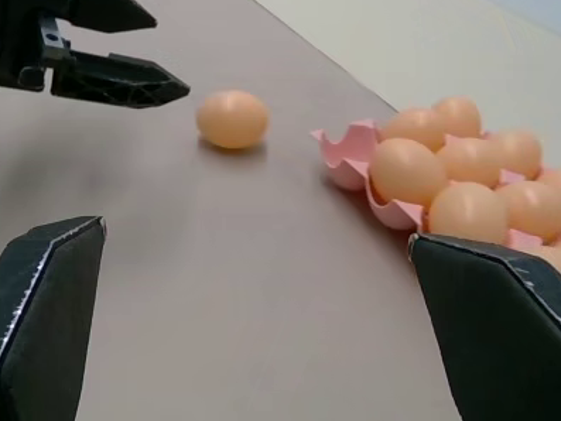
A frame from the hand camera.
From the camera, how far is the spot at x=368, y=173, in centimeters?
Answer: approximately 35.0cm
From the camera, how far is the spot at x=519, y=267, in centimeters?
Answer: approximately 7.8cm
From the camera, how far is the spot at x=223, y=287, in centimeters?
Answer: approximately 29.1cm
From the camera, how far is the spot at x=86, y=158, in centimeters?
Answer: approximately 34.3cm
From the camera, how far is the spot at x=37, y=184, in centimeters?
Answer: approximately 31.6cm
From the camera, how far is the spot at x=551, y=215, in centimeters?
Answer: approximately 32.6cm
